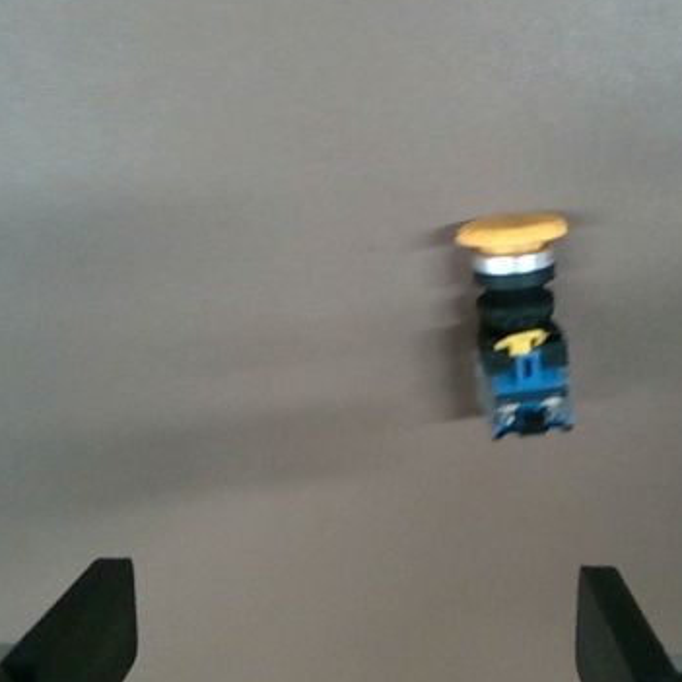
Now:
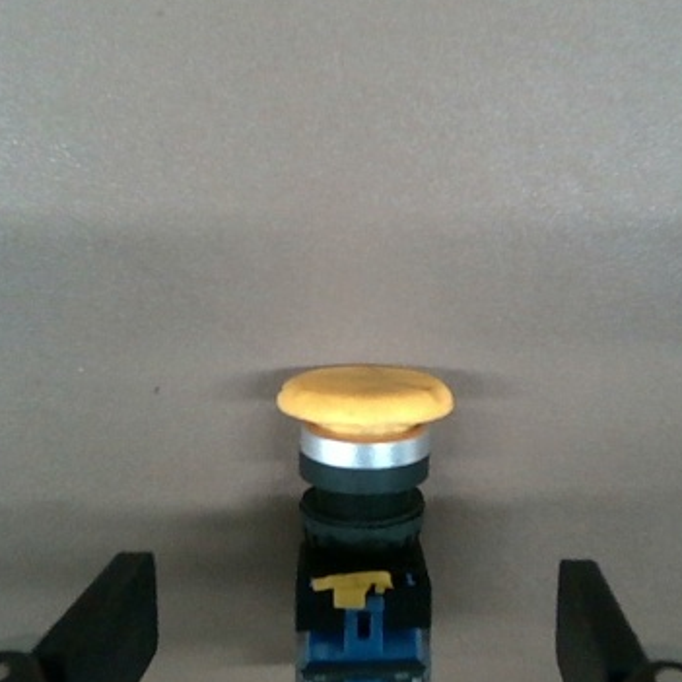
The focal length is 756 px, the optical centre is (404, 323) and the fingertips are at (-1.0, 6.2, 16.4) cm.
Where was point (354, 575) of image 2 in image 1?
[521, 334]
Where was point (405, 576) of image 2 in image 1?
[550, 335]
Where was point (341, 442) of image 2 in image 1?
[501, 257]
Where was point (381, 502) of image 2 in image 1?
[532, 292]
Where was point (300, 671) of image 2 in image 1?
[492, 402]
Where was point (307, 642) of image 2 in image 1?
[495, 382]
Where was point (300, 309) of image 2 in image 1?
[456, 183]
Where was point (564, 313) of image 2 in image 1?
[631, 164]
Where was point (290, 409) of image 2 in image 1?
[468, 241]
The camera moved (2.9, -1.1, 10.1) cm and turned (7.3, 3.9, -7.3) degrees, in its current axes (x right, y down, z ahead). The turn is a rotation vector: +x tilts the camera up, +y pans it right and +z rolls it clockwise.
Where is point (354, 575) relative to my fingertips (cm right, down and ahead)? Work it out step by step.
In image 1: (521, 334)
Lens distortion: small
Corrected for the turn = (521, 334) rotated by (-7.3, -3.9, 7.3) degrees = (461, 442)
Disparity in y = 442 - 575 = -133 px
Pixels from centre = 442 - 323 = 119 px
Depth = (focal length * move down - pixels from centre * move ahead) / disparity = (756 * (-1.1) - 119 * 10.1) / (-133) = (-831.6 - 1201.9) / (-133) = -2033.5 / (-133) = 15.3 cm
Right of the camera = (x - centre x) * depth / focal length = (354 - 404) * 15.3 / 756 = -1.0 cm
Down from the camera = (y - centre y) * depth / focal length = (575 - 323) * 15.3 / 756 = 5.1 cm
From the fingertips = (right, down, depth) - fingertips = (-1.0, 5.1, 15.3) - (-1.0, 6.2, 16.4) = (0.0, -1.1, -1.1) cm
Between the fingers? maybe
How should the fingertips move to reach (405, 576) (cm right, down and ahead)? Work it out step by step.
In image 1: (550, 335)
Lens distortion: small
Corrected for the turn = (550, 335) rotated by (-7.3, -3.9, 7.3) degrees = (490, 447)
Disparity in y = 447 - 576 = -129 px
Pixels from centre = 447 - 323 = 124 px
Depth = (focal length * move down - pixels from centre * move ahead) / disparity = (756 * (-1.1) - 124 * 10.1) / (-129) = (-831.6 - 1252.4) / (-129) = -2084 / (-129) = 16.2 cm
Right of the camera = (x - centre x) * depth / focal length = (405 - 404) * 16.2 / 756 = 0.0 cm
Down from the camera = (y - centre y) * depth / focal length = (576 - 323) * 16.2 / 756 = 5.4 cm
From the fingertips = (right, down, depth) - fingertips = (0.0, 5.4, 16.2) - (-1.0, 6.2, 16.4) = (1.0, -0.8, -0.2) cm
Between the fingers? yes
